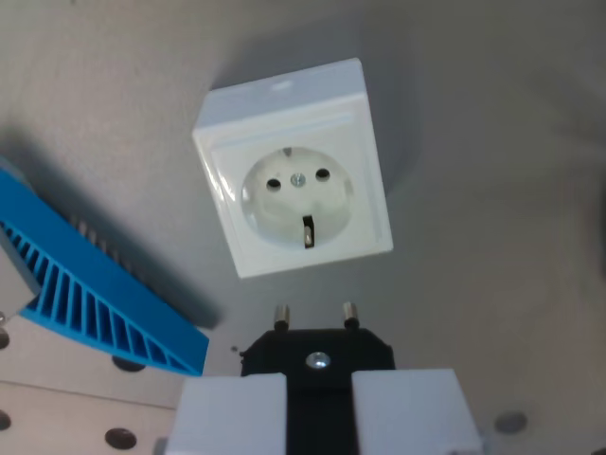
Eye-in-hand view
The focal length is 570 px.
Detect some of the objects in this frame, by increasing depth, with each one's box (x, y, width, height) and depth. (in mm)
1. white power socket: [193, 59, 200, 219]; 209 mm
2. blue plastic part: [0, 169, 208, 206]; 243 mm

